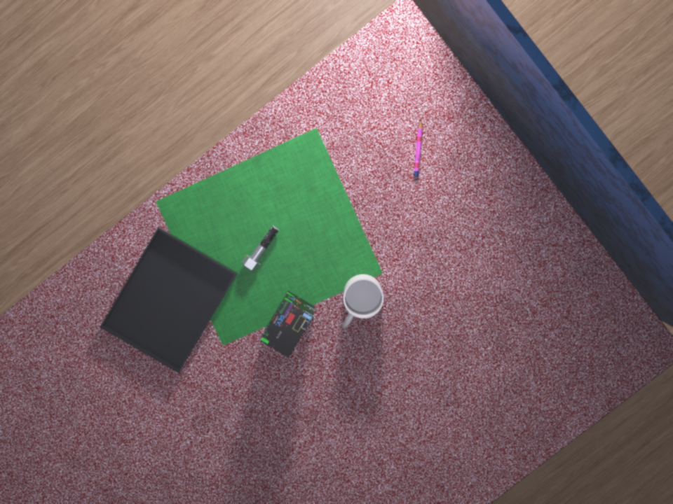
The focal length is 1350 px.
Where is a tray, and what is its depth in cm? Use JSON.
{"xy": [168, 299], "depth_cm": 276.6}
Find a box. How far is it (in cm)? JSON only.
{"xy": [288, 324], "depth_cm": 260.0}
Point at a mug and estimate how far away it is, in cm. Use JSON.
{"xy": [362, 297], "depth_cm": 276.2}
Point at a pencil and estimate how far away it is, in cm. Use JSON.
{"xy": [418, 150], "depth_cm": 273.2}
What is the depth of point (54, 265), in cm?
341.7
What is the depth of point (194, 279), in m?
2.762
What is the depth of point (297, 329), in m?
2.601
